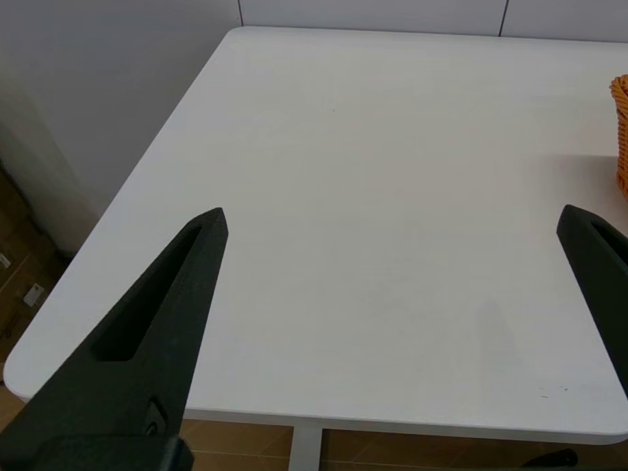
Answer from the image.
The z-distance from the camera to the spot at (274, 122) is 51 cm.
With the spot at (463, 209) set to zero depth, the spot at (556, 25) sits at 25 cm.
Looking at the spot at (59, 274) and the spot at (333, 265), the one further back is the spot at (59, 274).
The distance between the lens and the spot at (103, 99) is 89 cm.
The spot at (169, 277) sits 10 cm from the camera.
